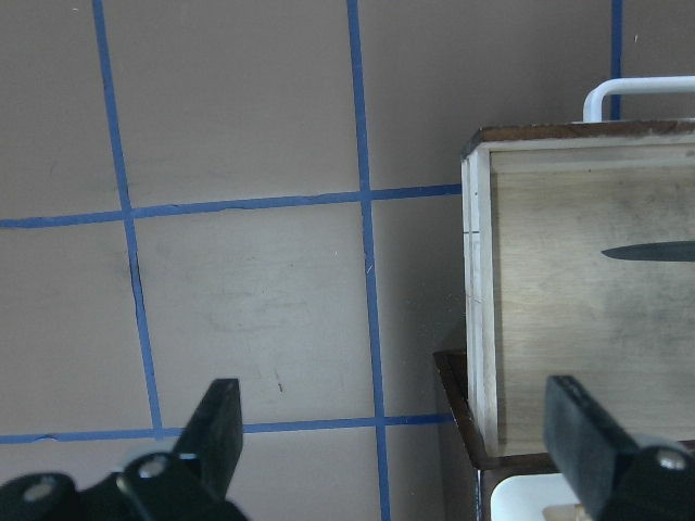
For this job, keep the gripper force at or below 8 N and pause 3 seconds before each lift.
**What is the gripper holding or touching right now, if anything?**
Nothing, it looks empty

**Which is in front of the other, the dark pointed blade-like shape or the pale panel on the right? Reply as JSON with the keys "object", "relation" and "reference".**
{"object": "dark pointed blade-like shape", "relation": "in front of", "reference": "pale panel"}

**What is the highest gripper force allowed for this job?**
The highest gripper force allowed is 8 N.

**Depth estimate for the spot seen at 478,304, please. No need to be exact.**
36 cm

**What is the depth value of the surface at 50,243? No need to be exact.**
52 cm

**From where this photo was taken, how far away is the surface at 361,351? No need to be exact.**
53 cm

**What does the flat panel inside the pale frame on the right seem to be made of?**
Wood, probably plywood

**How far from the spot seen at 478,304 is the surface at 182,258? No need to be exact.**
31 cm

